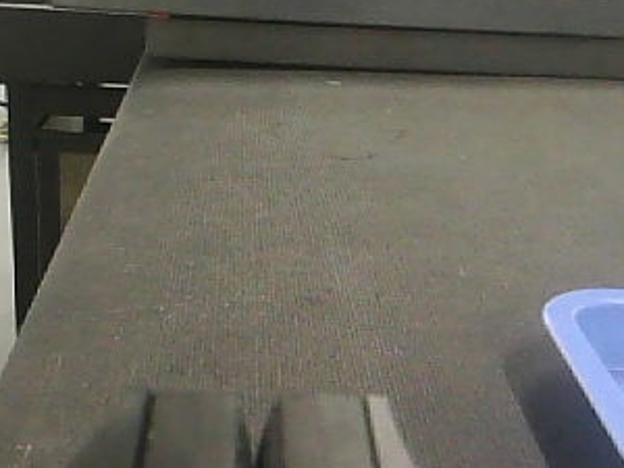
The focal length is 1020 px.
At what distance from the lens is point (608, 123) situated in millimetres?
855

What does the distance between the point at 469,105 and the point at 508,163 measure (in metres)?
0.15

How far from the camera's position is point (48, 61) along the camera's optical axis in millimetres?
1209

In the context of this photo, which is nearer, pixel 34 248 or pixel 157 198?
pixel 157 198

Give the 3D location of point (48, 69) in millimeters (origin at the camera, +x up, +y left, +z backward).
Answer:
(197, 315, -1212)

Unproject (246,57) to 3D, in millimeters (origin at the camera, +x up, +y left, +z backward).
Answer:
(162, 60, -940)

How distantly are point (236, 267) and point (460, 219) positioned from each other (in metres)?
0.16

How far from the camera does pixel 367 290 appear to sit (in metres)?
0.52

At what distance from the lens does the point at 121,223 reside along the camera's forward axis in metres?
0.59

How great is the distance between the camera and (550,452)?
0.39 m

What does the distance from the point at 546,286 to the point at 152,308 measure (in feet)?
0.67

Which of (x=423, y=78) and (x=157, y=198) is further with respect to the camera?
(x=423, y=78)

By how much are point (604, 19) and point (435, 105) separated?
0.21 m

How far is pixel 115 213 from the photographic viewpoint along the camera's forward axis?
0.60 metres

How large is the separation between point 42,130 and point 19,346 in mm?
878

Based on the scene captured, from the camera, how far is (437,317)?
497 mm

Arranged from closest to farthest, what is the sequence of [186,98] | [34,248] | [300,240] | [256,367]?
[256,367]
[300,240]
[186,98]
[34,248]

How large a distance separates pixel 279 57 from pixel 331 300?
1.588ft

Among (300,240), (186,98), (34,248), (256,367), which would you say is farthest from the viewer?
(34,248)

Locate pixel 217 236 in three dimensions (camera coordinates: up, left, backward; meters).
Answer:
(-0.001, 0.053, -0.577)

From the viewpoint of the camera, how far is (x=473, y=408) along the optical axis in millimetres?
418

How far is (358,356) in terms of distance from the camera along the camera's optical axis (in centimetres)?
45.2

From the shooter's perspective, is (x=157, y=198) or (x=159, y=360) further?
(x=157, y=198)
